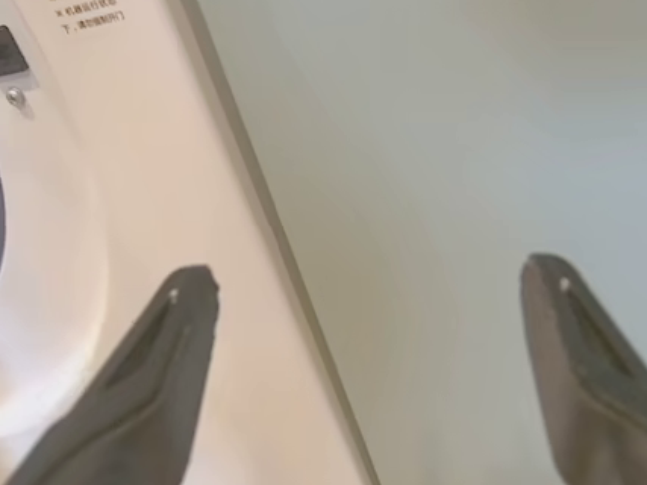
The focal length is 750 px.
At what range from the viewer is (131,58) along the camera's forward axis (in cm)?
31.3

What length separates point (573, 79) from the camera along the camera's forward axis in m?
0.28

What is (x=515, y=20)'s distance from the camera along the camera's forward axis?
0.27 metres

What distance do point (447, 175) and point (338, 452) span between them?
0.21 meters

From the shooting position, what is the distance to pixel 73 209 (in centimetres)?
39.7

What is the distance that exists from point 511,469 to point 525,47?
26.5 centimetres

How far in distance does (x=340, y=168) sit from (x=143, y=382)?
0.25 m

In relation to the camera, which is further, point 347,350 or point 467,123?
point 347,350

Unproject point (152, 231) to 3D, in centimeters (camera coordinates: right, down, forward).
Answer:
(-8.3, -0.5, 37.2)

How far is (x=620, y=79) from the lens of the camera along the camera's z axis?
277 mm

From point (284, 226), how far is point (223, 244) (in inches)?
1.37

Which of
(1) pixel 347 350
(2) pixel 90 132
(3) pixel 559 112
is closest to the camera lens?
(3) pixel 559 112

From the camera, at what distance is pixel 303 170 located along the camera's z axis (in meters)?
0.33

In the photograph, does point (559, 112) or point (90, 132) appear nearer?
point (559, 112)

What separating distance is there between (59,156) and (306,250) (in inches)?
5.25

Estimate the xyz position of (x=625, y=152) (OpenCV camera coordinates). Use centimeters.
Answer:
(12.5, -3.7, 29.6)

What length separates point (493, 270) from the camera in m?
0.35

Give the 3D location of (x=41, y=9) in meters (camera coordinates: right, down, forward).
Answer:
(-0.116, -0.096, 0.306)

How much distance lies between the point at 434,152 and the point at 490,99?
35 mm

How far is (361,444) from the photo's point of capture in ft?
1.50

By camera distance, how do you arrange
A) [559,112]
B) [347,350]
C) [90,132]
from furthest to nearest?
[347,350]
[90,132]
[559,112]

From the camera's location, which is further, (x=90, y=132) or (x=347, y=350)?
(x=347, y=350)

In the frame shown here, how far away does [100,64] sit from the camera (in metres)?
0.32
